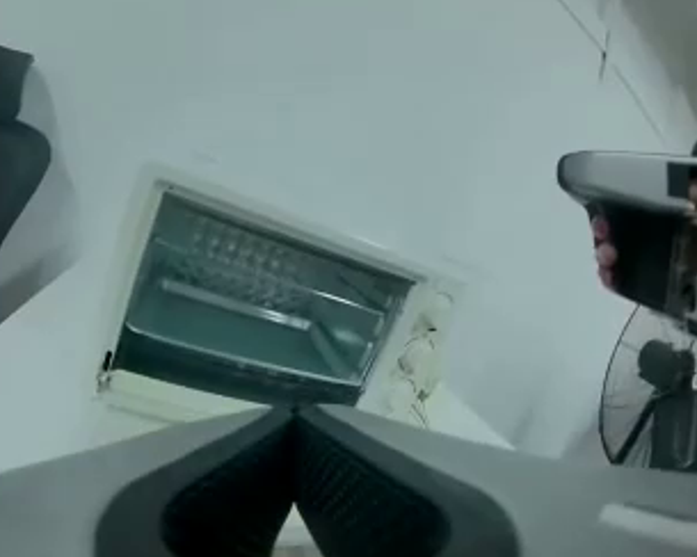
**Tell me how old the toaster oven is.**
I can't tell the toaster oven's age from the photo.

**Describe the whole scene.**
A pale toaster oven with a glass front and control knobs sits tilted in the view, against a plain light background. Dark gripper jaws come in from the bottom edge. On the right are a fan and a shiny dark object with fingertips beside it.

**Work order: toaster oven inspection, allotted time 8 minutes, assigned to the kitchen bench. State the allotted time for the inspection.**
8 minutes

**Let me know whether the point @ (163, 391) is farther from the camera than 22 cm.**
Yes.

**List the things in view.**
Toaster oven, fan, gripper jaws, shiny dark object, fingertips

